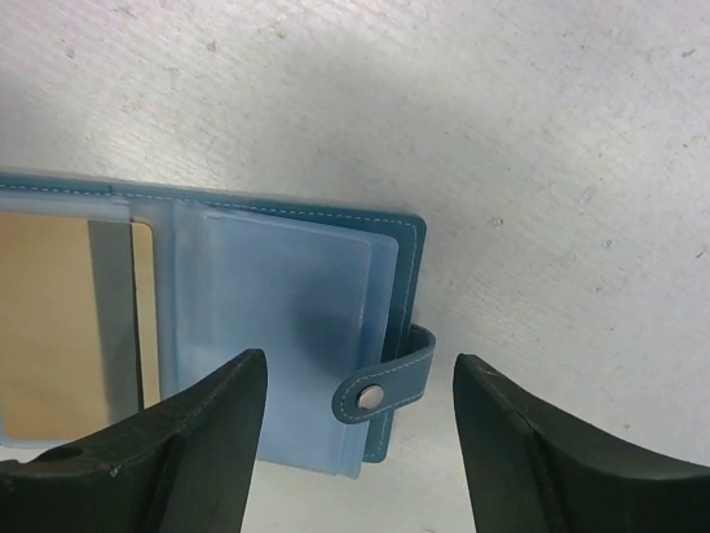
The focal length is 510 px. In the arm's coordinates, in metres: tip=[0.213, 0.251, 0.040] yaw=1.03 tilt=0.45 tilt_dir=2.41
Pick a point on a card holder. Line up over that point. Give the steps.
Card holder: pixel (312, 285)
Where the gripper would land: (350, 309)
Gap right in the picture ≈ -0.014 m
Gap up in the picture ≈ 0.009 m
Picture right, in the arm's axes = (cos(yaw), sin(yaw)) = (cos(1.03), sin(1.03)) = (0.515, 0.857)
Picture up, in the arm's axes = (-sin(yaw), cos(yaw)) = (-0.857, 0.515)
Move = gap right · picture right + gap up · picture up = -0.014 · (0.515, 0.857) + 0.009 · (-0.857, 0.515) = (-0.015, -0.007) m
New position = tip + move = (0.213, 0.251) + (-0.015, -0.007) = (0.198, 0.244) m
Length of the move = √((-0.015)² + (-0.007)²) = 0.017 m
Lined up before moving (within 0.02 m)? 0.017 < 0.02, so yes
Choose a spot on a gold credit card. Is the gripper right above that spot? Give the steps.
Gold credit card: pixel (62, 286)
Where the gripper would land: (350, 309)
Gap right in the picture ≈ -0.097 m
Gap up in the picture ≈ 0.010 m
Picture right, in the arm's axes = (cos(yaw), sin(yaw)) = (cos(1.03), sin(1.03)) = (0.515, 0.857)
Picture up, in the arm's axes = (-sin(yaw), cos(yaw)) = (-0.857, 0.515)
Move = gap right · picture right + gap up · picture up = -0.097 · (0.515, 0.857) + 0.010 · (-0.857, 0.515) = (-0.059, -0.078) m
New position = tip + move = (0.213, 0.251) + (-0.059, -0.078) = (0.154, 0.173) m
Length of the move = √((-0.059)² + (-0.078)²) = 0.098 m
Lined up (within 0.02 m)? 0.098 ≥ 0.02, so no
